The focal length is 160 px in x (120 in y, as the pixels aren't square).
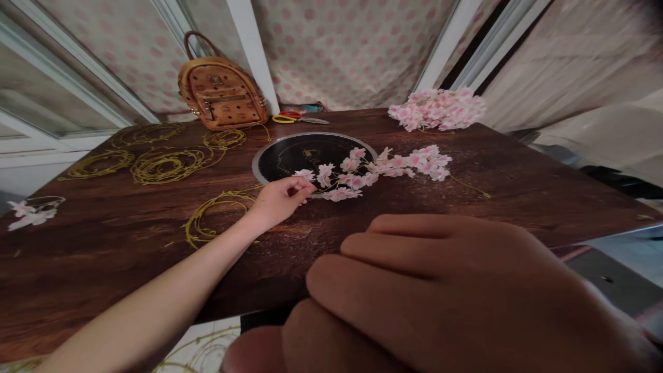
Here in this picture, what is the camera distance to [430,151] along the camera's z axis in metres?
0.368

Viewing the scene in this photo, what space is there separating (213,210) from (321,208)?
0.667ft

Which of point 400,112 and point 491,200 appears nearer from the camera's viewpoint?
point 491,200

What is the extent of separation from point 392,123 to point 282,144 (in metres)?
0.387

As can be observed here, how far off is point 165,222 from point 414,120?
0.674m

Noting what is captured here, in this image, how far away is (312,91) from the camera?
2.177ft

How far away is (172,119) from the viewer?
654mm

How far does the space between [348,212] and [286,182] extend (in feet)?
0.436

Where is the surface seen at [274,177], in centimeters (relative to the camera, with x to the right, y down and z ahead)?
(-11.1, -2.1, 36.3)

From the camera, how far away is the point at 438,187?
0.345 metres

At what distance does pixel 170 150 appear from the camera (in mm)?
426

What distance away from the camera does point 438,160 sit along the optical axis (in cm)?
35.0

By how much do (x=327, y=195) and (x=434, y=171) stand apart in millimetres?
246

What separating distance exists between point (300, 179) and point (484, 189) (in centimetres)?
38.7

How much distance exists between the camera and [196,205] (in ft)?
1.035

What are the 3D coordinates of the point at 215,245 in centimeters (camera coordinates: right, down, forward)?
(-13.1, 9.7, 19.5)

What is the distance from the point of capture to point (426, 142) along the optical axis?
0.469 m

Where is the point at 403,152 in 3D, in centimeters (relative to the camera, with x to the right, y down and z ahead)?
(21.3, -11.4, 43.2)

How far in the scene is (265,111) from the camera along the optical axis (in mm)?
524
